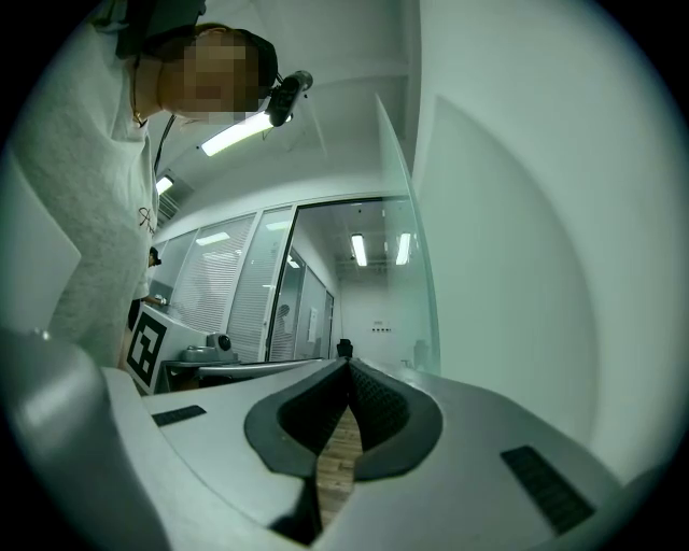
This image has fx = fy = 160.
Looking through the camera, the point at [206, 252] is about 1.57 m away.
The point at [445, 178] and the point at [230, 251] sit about 1.87 m from each other.
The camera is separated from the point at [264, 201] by 1.62 m.
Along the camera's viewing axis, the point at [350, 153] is 1.67 m out.
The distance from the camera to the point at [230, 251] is 1.46 m.
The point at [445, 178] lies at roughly 0.66 m from the camera.
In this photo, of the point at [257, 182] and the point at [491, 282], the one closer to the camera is the point at [491, 282].
